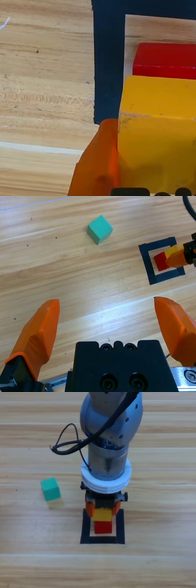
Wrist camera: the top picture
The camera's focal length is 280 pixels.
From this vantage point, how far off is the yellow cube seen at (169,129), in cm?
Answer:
It's 11.0 cm away.
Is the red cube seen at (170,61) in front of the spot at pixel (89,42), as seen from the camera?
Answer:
Yes.
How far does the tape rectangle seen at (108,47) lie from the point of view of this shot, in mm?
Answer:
The camera is 189 mm from the tape rectangle seen at (108,47).
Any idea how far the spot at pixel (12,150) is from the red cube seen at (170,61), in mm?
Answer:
161 mm
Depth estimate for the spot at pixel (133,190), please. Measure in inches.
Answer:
The camera is 3.1 in from the spot at pixel (133,190).
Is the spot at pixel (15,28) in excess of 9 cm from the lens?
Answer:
Yes.
